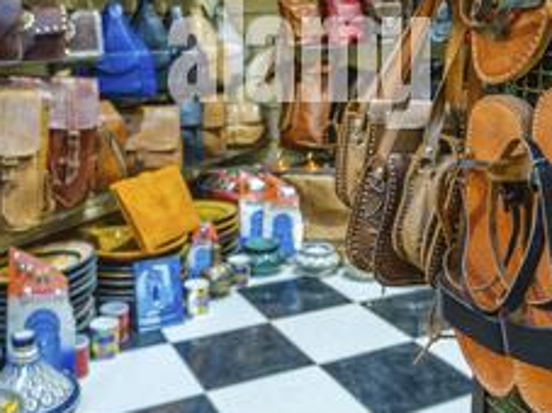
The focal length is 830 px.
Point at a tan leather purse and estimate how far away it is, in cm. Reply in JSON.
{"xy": [13, 159], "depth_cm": 152.9}
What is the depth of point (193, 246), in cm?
188.1
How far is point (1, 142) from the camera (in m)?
1.512
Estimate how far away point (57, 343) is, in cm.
148.2
